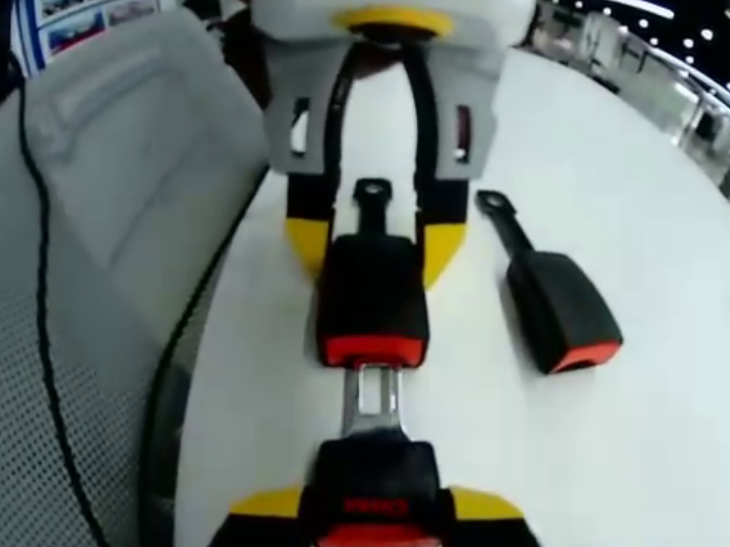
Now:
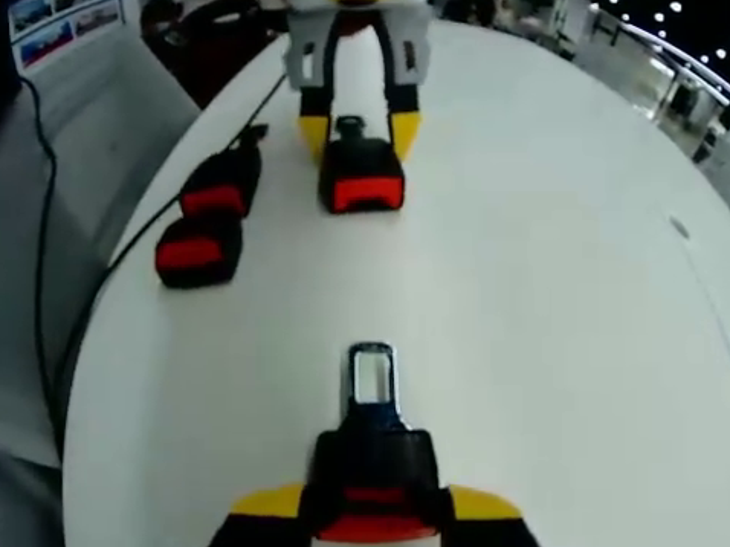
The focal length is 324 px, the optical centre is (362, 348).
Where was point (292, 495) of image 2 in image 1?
on the gripper
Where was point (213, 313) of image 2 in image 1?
hidden
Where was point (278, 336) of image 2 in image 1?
hidden
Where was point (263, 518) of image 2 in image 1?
on the gripper
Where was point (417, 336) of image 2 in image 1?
[605, 528]
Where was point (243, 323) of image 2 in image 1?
hidden
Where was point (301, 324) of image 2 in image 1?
hidden
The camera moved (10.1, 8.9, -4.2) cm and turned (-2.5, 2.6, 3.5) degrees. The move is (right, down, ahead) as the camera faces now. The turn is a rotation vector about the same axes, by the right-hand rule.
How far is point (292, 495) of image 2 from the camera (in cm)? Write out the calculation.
Same point in image 1: it moves with the camera, so can't triangulate
Depth ≈ 9.6 cm
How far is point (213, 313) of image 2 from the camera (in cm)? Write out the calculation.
Same point in image 1: hidden, so can't triangulate
Depth ≈ 17.3 cm
